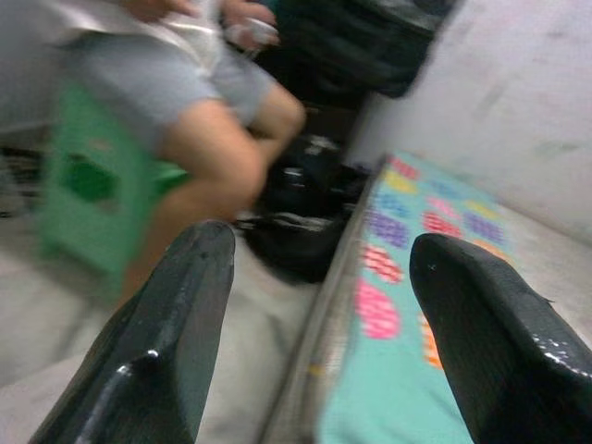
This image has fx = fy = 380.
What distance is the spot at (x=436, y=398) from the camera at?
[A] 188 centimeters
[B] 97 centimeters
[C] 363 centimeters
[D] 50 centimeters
[D] 50 centimeters
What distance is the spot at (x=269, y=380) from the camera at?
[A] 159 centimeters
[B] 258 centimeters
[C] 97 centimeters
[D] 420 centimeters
[C] 97 centimeters
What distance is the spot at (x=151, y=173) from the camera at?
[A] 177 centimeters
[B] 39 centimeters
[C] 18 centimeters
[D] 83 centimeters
[D] 83 centimeters
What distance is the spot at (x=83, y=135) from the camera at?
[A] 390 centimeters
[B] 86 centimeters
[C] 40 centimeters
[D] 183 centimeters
[B] 86 centimeters
